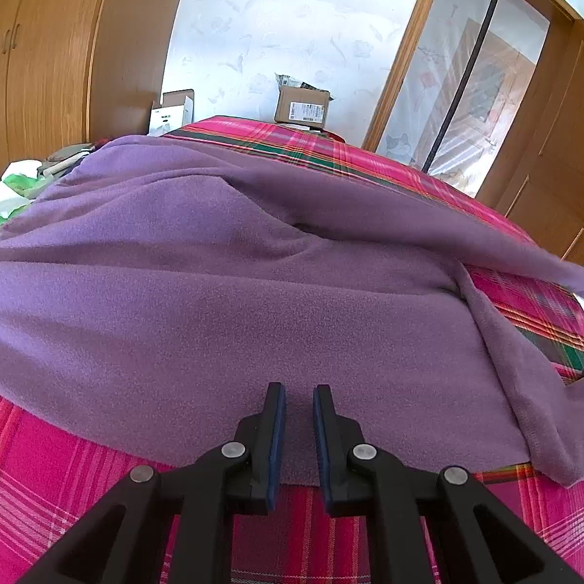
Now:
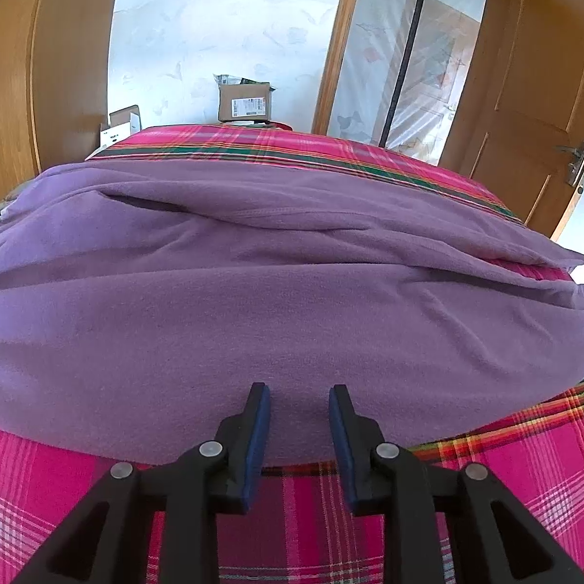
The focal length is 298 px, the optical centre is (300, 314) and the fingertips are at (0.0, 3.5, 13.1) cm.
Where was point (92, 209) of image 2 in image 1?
[218, 197]
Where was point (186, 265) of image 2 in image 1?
[320, 280]
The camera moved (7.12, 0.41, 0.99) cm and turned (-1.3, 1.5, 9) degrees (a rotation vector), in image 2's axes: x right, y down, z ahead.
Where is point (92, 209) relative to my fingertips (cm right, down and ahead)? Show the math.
Match in image 1: (218, 197)
Lens distortion: too large to triangulate
Estimated depth ≈ 14.9 cm
Right of the camera ≈ -13.4 cm
Down from the camera ≈ -6.8 cm
From the fingertips = (right, down, depth) - fingertips = (-13.4, -6.8, 14.9) - (0.0, 3.5, 13.1) = (-13.4, -10.3, 1.8) cm
Between the fingers? no
